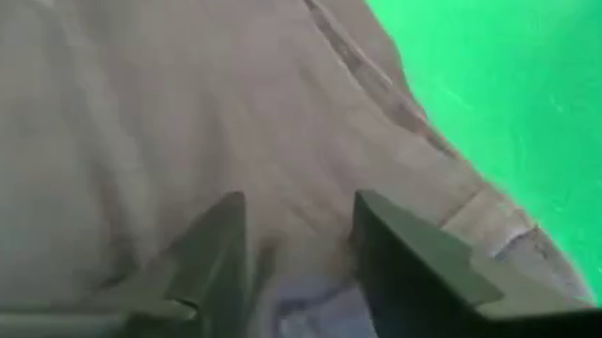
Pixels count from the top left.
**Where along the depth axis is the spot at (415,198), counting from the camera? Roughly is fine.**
Around 15 cm.

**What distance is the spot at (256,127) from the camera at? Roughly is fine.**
Around 15 cm.

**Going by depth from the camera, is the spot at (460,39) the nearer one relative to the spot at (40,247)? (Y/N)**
N.

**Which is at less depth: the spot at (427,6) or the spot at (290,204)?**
The spot at (290,204).

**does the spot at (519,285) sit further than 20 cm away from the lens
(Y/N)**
N.

